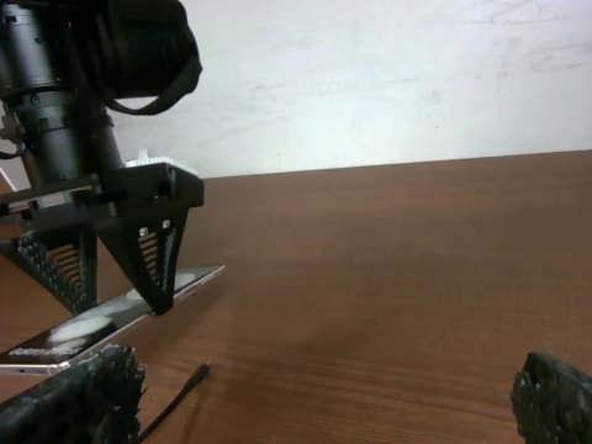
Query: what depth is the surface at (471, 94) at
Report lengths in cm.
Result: 52.7
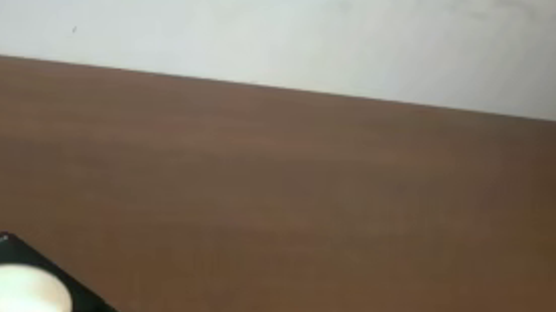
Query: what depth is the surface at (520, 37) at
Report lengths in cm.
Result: 79.1
